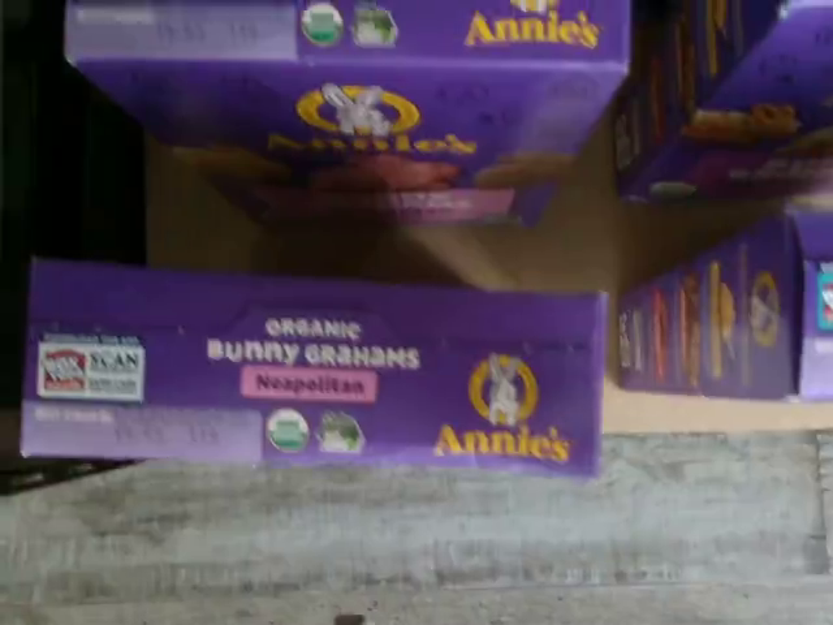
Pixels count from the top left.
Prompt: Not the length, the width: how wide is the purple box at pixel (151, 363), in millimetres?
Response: 42mm.

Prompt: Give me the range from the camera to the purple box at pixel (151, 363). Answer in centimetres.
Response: 18.2cm.

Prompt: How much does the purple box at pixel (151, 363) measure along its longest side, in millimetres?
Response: 133mm.

